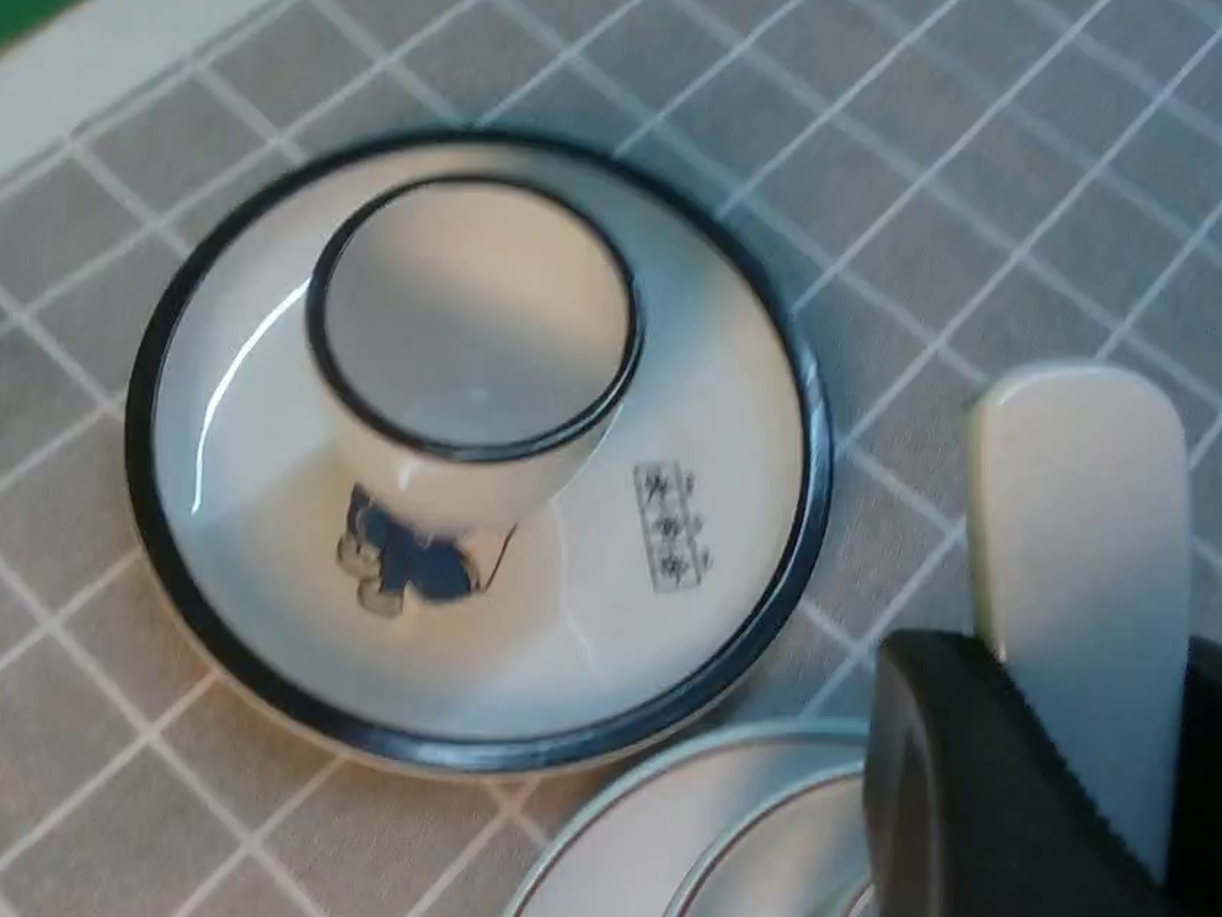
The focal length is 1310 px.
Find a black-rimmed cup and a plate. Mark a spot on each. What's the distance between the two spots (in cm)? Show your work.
Black-rimmed cup: pixel (468, 301), depth: about 31.2 cm
Plate: pixel (526, 675), depth: about 33.6 cm
Difference across the image: about 9.5 cm
Depth difference = 33.6 - 31.2 = 2.4 cm
Total distance = sqrt(difference across the image^2 + depth difference^2) = sqrt(9.5^2 + 2.4^2) = 9.8 cm
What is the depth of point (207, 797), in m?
0.318
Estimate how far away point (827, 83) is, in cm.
45.6
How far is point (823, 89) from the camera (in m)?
0.455
